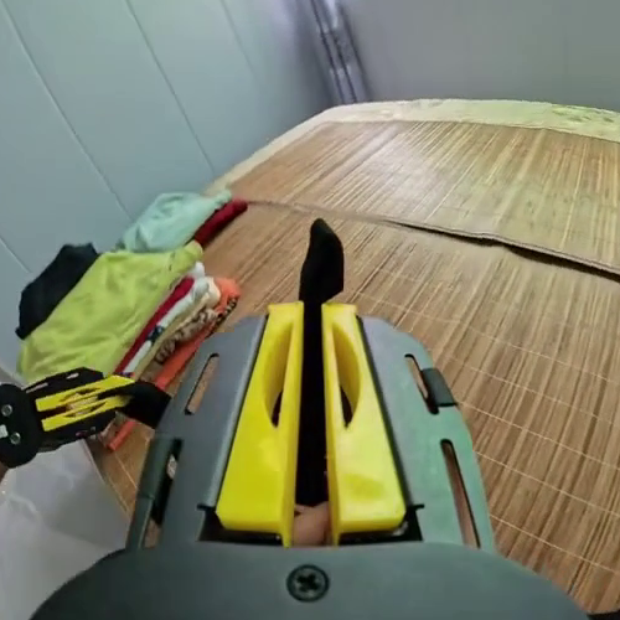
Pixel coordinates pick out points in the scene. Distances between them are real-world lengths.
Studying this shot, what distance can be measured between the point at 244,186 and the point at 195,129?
89.3cm

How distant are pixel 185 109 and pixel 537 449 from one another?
2.125 meters

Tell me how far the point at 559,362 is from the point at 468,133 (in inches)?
36.61

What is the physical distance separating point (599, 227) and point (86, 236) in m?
2.083

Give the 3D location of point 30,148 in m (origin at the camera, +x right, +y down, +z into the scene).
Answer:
(-1.335, -0.783, 1.249)

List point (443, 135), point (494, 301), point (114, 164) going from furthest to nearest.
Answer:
point (114, 164) → point (443, 135) → point (494, 301)

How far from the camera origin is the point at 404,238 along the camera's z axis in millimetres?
756

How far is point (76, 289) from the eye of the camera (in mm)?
749

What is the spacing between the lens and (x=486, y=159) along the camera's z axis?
0.898 m

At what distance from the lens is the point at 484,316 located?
0.550 m

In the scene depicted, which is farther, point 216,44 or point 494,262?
point 216,44

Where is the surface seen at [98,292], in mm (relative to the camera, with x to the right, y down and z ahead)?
(-500, -46, 740)

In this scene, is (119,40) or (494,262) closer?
(494,262)

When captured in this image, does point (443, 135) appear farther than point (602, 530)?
Yes

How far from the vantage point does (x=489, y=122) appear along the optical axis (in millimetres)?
1075

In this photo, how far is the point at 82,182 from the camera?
1.498m

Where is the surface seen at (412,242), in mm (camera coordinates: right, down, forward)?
(224, -149, 737)

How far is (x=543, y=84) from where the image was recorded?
4.107 feet

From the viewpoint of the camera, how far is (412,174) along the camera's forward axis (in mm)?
949

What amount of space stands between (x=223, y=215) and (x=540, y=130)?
1.098 metres

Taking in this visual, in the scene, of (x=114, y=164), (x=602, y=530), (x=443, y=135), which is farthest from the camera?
(x=114, y=164)

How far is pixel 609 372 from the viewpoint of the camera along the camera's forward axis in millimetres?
405

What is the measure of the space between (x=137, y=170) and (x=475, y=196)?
66.02 inches
